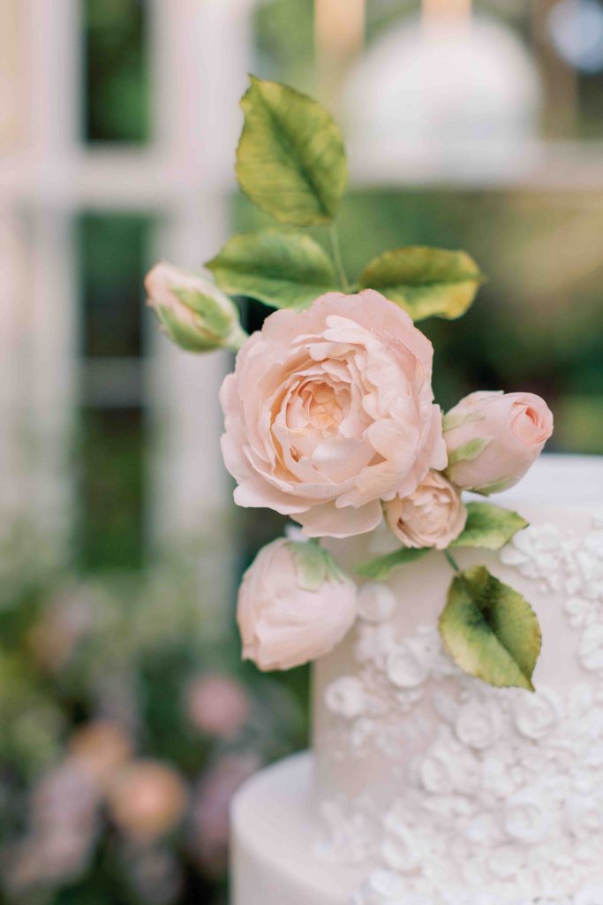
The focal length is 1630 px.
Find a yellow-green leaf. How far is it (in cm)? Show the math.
Location: (290, 155)
Opposite edges: (253, 76), (314, 224)
Apparent size = sqrt((314 - 253)**2 + (224 - 76)**2) = 160 px
Real size ~ 5.3 cm
Distance = focal length * real size / apparent size = 1630 * 5.3 / 160 = 54.0 cm
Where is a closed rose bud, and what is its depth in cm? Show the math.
Location: (293, 605)
Opposite edges: (266, 669), (317, 544)
Apparent size = sqrt((317 - 266)**2 + (669 - 544)**2) = 135 px
Real size ~ 4.2 cm
Distance = focal length * real size / apparent size = 1630 * 4.2 / 135 = 50.7 cm
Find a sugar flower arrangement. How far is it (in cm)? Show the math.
Location: (350, 407)
Opposite edges: (246, 95), (472, 674)
Apparent size = sqrt((472 - 246)**2 + (674 - 95)**2) = 622 px
Real size ~ 19.2 cm
Distance = focal length * real size / apparent size = 1630 * 19.2 / 622 = 50.3 cm
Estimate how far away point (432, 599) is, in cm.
54.4
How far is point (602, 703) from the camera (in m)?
0.54
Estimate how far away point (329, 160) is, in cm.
53.7
